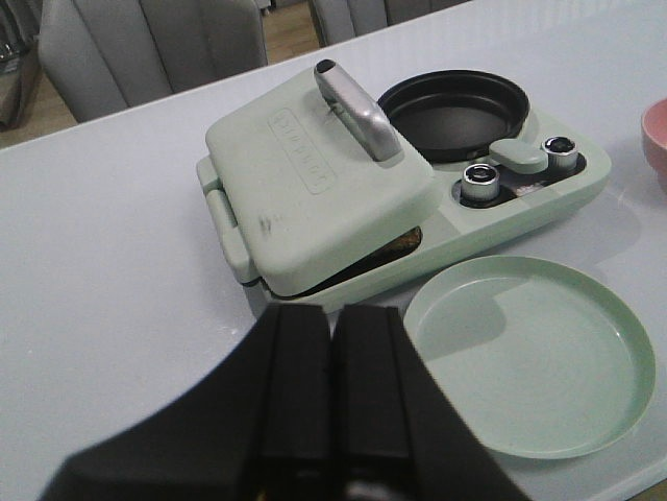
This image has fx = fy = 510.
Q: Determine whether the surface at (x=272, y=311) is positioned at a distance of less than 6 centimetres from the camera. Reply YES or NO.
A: NO
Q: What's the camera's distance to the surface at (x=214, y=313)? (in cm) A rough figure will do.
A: 50 centimetres
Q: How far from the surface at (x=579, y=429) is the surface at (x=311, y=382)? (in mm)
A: 345 millimetres
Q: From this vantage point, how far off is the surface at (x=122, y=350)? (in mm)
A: 483 millimetres
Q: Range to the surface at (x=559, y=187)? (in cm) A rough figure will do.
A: 47 centimetres
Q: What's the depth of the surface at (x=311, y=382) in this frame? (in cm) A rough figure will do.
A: 9 centimetres
